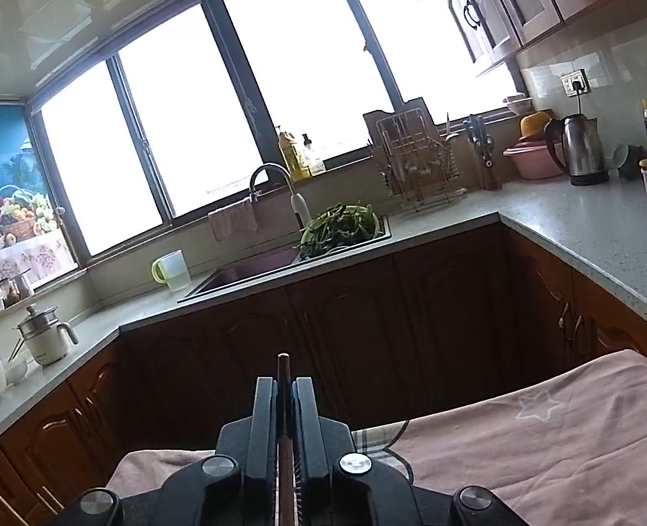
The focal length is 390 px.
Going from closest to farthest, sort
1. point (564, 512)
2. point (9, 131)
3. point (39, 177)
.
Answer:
point (564, 512) < point (9, 131) < point (39, 177)

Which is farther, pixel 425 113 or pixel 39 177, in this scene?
pixel 39 177

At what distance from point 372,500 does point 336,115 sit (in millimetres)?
1884

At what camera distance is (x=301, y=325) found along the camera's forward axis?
1284 millimetres

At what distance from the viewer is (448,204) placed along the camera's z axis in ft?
4.643

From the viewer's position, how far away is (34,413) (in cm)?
87.2

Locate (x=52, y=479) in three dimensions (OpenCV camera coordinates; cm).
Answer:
(-79.8, 64.6, 83.9)

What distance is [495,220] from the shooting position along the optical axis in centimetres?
109.9

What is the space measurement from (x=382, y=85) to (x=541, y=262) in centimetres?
124.1

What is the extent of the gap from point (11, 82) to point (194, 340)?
6.305 ft

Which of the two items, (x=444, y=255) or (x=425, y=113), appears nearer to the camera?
(x=444, y=255)

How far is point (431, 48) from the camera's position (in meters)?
1.648

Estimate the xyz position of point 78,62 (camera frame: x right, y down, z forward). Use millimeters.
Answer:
(-1403, -1226, 1780)

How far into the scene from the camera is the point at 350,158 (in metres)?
1.765

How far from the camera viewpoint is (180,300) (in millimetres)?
1390

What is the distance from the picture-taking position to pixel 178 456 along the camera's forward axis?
0.520 meters

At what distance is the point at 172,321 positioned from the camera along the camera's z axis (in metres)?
1.327

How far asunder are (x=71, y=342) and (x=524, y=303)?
5.361 feet

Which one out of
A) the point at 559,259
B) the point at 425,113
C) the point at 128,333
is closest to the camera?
the point at 559,259

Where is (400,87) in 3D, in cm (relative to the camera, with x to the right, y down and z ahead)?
(38.0, -83.5, 172.5)

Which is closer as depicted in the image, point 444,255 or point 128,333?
point 444,255

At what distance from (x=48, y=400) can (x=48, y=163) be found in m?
1.697

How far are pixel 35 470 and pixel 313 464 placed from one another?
122.2cm
